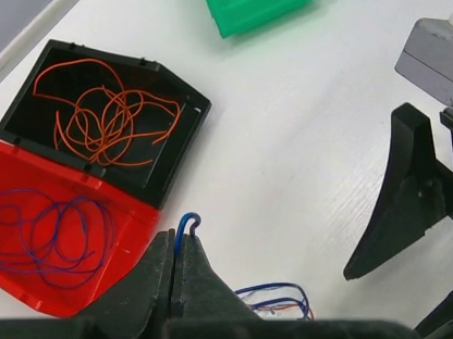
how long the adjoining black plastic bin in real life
I'd put the adjoining black plastic bin at 17.7 cm.
